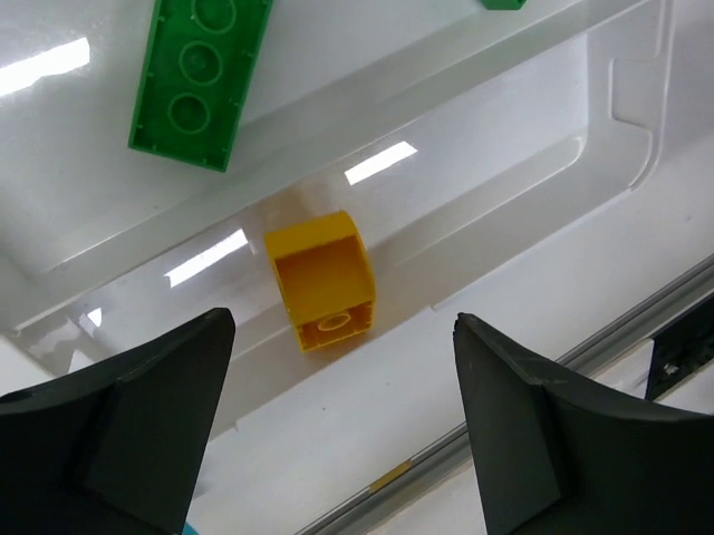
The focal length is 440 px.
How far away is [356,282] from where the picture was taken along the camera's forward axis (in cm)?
16.3

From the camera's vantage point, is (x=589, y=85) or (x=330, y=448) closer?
(x=589, y=85)

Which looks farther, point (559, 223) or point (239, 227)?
point (559, 223)

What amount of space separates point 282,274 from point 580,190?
0.16 metres

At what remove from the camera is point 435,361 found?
280 mm

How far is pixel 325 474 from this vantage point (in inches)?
11.42

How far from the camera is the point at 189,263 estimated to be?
0.583ft

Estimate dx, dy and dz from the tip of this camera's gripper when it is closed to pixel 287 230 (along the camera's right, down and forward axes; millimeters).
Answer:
(-19, -32, 9)

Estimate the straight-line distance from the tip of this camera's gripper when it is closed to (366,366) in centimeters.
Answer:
11.4

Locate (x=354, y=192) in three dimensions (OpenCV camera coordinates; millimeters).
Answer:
(-1, -35, 194)

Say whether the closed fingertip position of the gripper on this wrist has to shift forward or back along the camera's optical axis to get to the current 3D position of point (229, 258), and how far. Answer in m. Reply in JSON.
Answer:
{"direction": "forward", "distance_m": 0.035}

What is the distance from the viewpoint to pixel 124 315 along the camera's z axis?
0.581 ft

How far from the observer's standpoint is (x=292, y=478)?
0.910ft

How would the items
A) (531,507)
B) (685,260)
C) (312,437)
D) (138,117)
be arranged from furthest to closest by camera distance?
(685,260) → (312,437) → (138,117) → (531,507)

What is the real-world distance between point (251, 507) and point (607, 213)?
0.29 metres

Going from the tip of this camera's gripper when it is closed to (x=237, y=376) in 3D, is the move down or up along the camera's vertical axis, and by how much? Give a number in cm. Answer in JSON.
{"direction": "down", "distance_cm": 3.2}

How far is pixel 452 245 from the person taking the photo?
0.23 m

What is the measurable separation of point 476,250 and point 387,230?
4.5 cm

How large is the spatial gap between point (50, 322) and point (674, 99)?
334 mm

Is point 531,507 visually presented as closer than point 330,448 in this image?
Yes

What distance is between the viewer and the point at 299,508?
29.6cm

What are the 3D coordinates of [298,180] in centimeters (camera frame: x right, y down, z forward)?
(-2.4, -3.7, 17.7)

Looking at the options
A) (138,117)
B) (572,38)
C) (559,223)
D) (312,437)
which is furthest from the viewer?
(312,437)

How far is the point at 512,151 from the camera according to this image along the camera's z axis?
0.720 ft

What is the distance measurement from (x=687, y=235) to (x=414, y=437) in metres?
0.26

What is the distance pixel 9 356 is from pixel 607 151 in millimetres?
288

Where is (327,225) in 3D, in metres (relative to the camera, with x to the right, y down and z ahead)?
(-0.011, -0.017, 0.160)
